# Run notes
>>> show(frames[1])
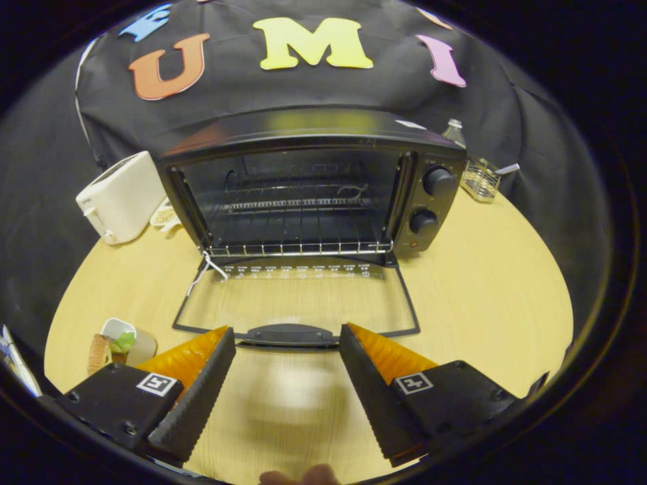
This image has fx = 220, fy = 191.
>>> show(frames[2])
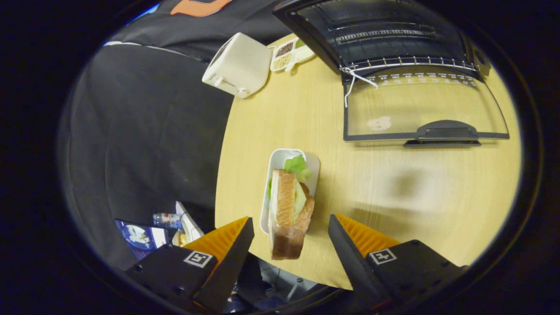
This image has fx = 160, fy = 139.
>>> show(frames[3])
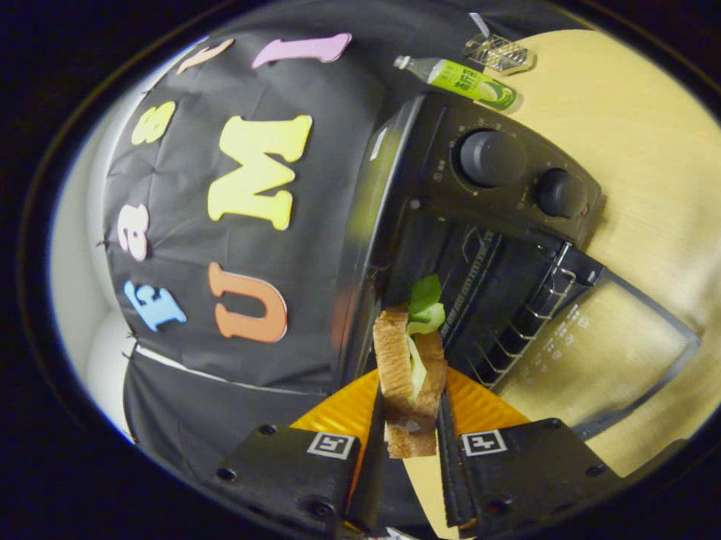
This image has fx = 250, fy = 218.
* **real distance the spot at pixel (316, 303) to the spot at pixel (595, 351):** 726 millimeters.
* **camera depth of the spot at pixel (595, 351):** 124 millimeters.
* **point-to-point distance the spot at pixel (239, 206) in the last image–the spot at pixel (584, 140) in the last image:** 778 millimeters.
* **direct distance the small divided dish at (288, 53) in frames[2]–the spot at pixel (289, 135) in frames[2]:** 262 millimeters.
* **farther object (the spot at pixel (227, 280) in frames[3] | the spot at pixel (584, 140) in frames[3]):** The spot at pixel (227, 280) in frames[3].
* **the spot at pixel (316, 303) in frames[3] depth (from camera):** 767 millimeters.
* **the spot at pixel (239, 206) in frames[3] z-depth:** 646 millimeters.
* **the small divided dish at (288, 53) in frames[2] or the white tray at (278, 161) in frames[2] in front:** The white tray.
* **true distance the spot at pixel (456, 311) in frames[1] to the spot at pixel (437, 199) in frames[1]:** 159 millimeters.
